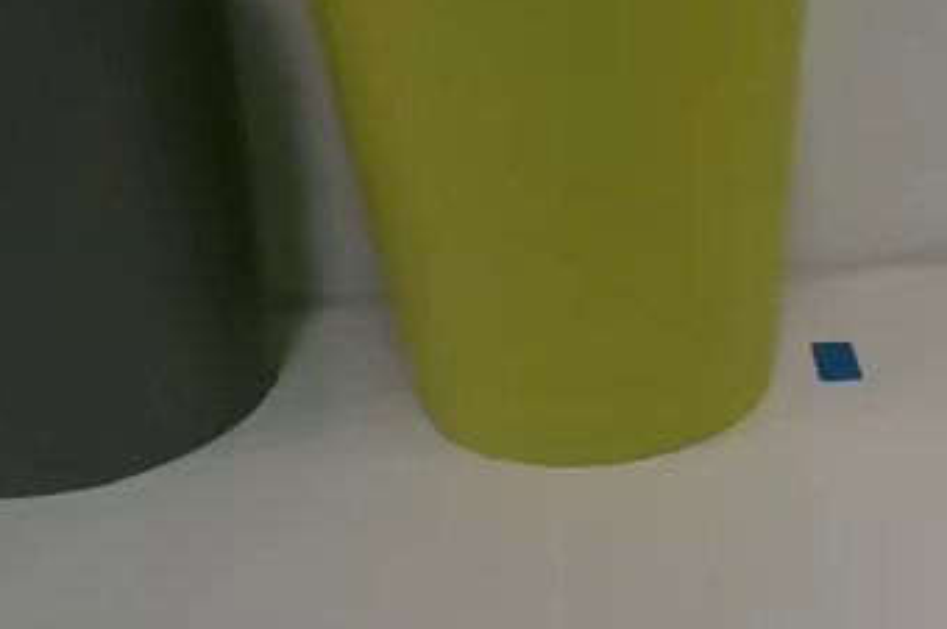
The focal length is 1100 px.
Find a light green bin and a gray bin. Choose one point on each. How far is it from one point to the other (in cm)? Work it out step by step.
Light green bin: pixel (566, 151), depth ≈ 36.0 cm
Gray bin: pixel (96, 176), depth ≈ 38.6 cm
Difference in the image plane ≈ 16.9 cm
Depth difference = 38.6 - 36.0 = 2.6 cm
Straight-line distance = √(difference in the image plane² + depth difference²) = √(16.9² + 2.6²) = 17.1 cm
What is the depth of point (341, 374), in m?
0.507
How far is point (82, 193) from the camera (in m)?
0.385
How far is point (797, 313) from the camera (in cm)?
53.5
